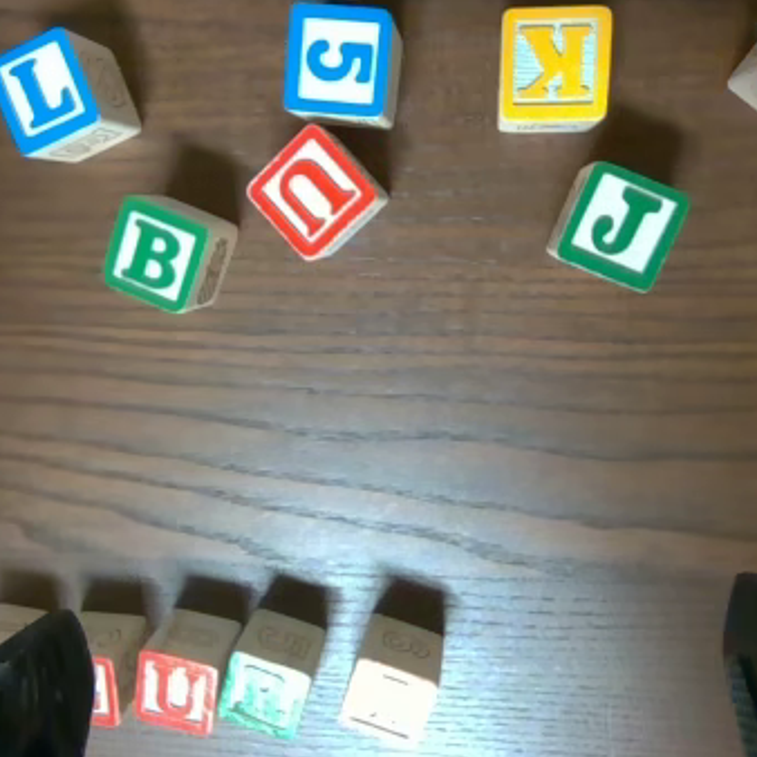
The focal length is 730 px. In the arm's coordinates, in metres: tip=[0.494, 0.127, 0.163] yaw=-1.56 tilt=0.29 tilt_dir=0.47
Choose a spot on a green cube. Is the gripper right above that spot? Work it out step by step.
Green cube: at (623, 213)
Where the gripper would land: (449, 403)
Error right in the picture ≈ 0.051 m
Error up in the picture ≈ 0.063 m
Picture right, in the arm's axes = (cos(yaw), sin(yaw)) = (cos(-1.56), sin(-1.56)) = (0.011, -1.000)
Picture up, in the arm's axes = (-sin(yaw), cos(yaw)) = (1.000, 0.011)
Move = error right × picture right + error up × picture up = 0.051 × (0.011, -1.000) + 0.063 × (1.000, 0.011) = (0.064, -0.050) m
Goal = tip + move = (0.494, 0.127) + (0.064, -0.050) = (0.558, 0.077) m
Distance to move = √(0.064² + (-0.050)²) = 0.081 m
Lined up (within 0.02 m)? 0.081 ≥ 0.02, so no
